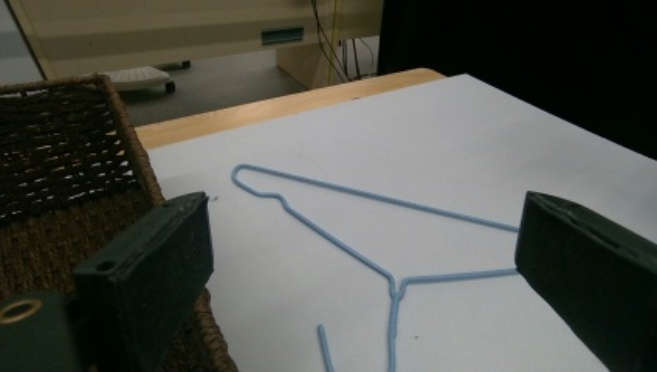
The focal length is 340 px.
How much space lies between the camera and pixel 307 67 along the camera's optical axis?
6.071ft

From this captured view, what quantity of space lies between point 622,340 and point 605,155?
53.6 centimetres

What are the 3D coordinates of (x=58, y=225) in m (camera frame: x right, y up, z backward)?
(-0.243, -0.035, -0.299)

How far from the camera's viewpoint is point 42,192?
0.300 metres

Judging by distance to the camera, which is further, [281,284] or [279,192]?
[279,192]

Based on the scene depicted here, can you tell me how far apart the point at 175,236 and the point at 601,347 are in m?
0.092

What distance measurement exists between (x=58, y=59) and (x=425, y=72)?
118.3cm

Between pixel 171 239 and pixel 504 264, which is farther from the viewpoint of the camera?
pixel 504 264

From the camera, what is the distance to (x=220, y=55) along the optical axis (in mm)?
1408

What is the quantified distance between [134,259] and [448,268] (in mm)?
288

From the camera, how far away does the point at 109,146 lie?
31.1cm

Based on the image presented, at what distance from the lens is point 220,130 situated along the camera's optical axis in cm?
47.3

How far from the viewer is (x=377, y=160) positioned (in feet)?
1.386

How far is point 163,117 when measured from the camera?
5.067 ft

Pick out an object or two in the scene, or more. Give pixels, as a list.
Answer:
- blue wire hanger (388, 256)

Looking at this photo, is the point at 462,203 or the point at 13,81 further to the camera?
the point at 13,81

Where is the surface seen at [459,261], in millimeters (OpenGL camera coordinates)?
(121, -70, -312)

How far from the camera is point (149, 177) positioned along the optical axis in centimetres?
18.0
